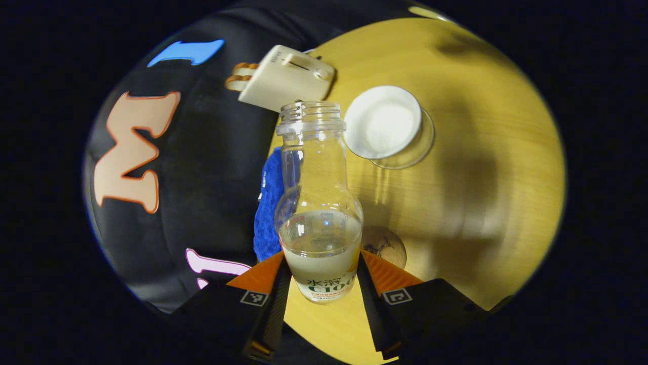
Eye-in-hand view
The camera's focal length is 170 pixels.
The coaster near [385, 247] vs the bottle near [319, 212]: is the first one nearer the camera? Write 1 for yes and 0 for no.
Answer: 0
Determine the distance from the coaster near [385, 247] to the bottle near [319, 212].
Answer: 0.119 meters
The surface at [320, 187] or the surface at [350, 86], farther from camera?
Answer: the surface at [350, 86]
